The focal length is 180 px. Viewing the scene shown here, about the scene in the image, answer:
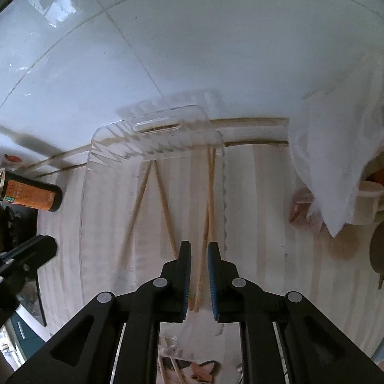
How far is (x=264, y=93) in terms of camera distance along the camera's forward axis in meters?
0.178

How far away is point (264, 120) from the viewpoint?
0.220 meters

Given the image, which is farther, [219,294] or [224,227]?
[224,227]

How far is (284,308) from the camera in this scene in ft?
0.185

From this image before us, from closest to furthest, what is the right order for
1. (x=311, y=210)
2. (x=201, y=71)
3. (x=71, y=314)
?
(x=201, y=71) → (x=311, y=210) → (x=71, y=314)

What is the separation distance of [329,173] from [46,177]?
23.57 inches

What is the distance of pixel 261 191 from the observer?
240 millimetres

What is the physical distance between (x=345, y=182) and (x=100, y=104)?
28.3 cm

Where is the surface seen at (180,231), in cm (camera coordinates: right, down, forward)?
(-1.6, 5.5, 25.1)

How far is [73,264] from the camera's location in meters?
0.310

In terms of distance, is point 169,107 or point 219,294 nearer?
point 219,294

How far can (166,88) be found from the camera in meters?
0.182

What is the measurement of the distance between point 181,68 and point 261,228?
21.8 cm

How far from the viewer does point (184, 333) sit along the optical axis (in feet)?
0.726

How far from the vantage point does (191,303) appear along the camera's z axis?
0.221m

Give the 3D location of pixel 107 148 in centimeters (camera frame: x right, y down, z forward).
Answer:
(-15.0, -7.8, 29.4)

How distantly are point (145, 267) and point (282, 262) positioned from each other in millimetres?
201
